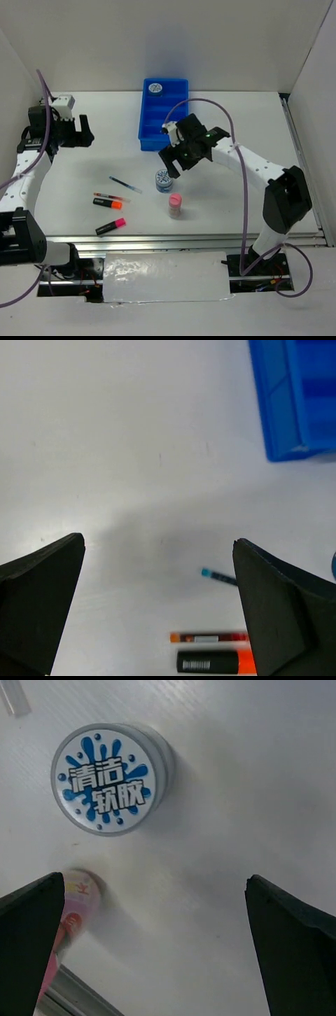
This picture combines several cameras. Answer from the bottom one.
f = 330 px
Q1. Is the pink cylinder at pixel column 76, row 899 further left than the gripper is?
A. No B. Yes
A1. B

Q2. Please estimate how far the pink cylinder at pixel column 76, row 899 lies ahead of the gripper tips along its pointing axis.
A. 1.7in B. 5.2in C. 2.9in
A2. A

